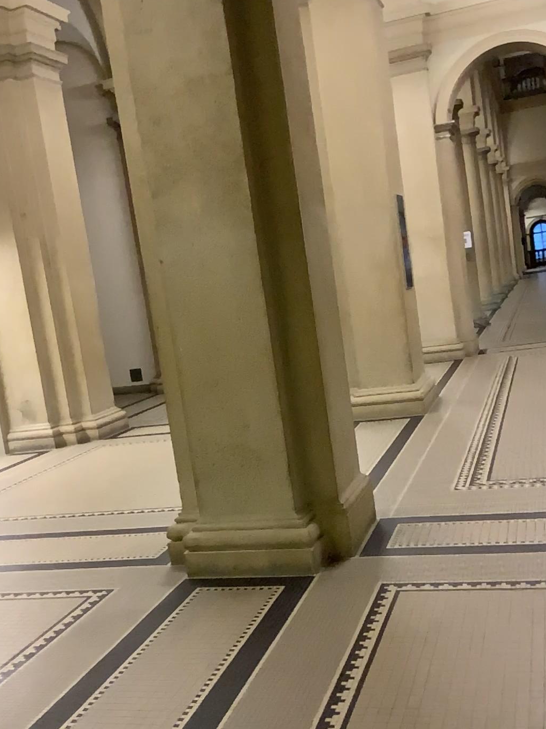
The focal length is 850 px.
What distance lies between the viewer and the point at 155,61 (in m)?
4.14

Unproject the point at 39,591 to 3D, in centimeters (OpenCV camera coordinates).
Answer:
(-121, 118, 438)

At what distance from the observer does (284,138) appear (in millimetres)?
4212

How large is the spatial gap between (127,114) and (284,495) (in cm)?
206

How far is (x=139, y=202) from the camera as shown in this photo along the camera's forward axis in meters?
4.31

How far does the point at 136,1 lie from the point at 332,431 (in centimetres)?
232

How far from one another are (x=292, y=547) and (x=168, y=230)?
5.57ft

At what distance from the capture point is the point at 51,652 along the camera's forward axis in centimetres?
358

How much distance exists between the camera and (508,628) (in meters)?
3.19

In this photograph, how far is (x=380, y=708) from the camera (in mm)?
2754

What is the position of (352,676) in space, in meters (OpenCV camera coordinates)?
(0.28, 1.10, 2.99)

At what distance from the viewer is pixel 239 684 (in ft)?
10.0

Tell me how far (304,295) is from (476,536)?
1.49 meters

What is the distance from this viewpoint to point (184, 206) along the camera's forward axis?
13.8 ft

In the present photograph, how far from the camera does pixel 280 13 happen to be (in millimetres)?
4279

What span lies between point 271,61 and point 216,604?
8.53 feet

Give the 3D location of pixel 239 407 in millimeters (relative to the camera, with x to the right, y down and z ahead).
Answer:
(-165, 214, 4257)
